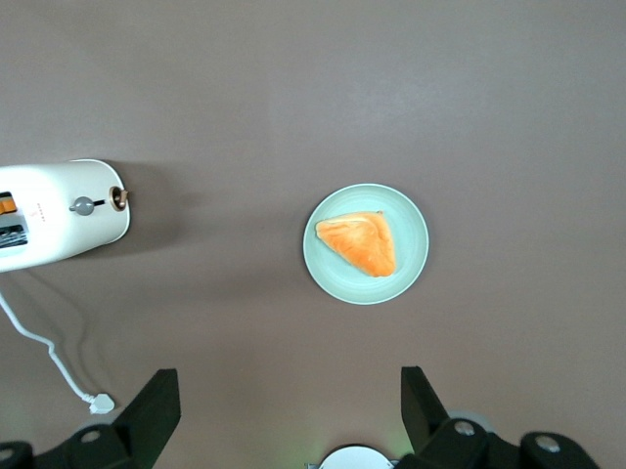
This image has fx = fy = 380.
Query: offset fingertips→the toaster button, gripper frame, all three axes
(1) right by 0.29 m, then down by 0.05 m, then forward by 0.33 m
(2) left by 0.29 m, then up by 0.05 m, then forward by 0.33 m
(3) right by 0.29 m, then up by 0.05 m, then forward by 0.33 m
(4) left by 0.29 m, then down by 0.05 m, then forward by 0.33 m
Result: 2
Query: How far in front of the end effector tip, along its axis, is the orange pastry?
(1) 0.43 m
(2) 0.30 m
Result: 1
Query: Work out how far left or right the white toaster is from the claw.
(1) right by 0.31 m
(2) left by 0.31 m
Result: 2
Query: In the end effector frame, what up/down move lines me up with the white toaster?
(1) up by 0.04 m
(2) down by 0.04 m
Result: 1
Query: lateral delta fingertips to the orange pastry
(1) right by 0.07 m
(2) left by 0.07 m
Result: 1
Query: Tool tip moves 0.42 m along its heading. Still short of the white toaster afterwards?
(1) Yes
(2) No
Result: 2
